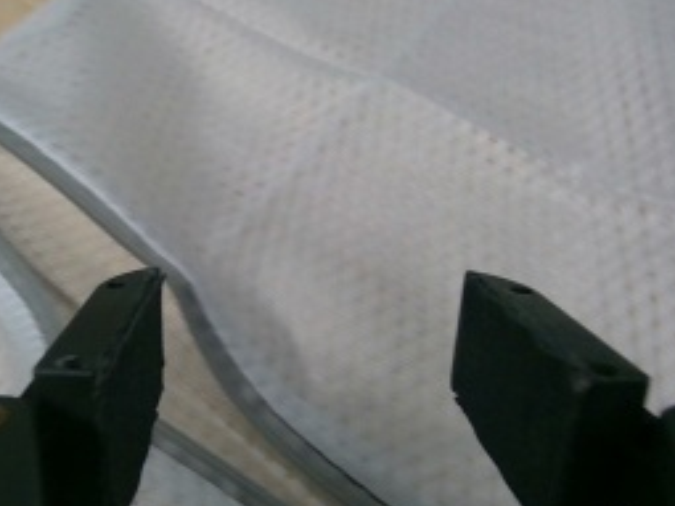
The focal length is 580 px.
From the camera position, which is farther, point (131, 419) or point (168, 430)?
point (168, 430)

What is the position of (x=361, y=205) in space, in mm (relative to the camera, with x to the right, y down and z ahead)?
(7, -15, 186)

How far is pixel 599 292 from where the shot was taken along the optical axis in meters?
0.175

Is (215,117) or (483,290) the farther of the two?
(215,117)

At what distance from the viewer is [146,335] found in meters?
0.084

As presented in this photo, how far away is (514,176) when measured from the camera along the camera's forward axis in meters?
0.195

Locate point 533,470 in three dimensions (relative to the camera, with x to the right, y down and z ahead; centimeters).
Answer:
(2.6, 2.9, 8.1)

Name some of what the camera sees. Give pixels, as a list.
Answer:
- smooth grey zipper (101, 205)

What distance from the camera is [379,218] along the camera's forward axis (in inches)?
7.23

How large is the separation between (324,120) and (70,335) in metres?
0.145

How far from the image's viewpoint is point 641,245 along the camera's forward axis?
185 millimetres

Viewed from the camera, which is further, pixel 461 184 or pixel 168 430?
pixel 461 184

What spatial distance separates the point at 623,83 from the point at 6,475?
228mm

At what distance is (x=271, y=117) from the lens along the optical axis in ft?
0.661

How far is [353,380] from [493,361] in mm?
68

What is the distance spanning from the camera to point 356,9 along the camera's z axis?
23.2 cm

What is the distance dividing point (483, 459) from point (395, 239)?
66 mm

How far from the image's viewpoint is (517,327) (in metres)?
0.087
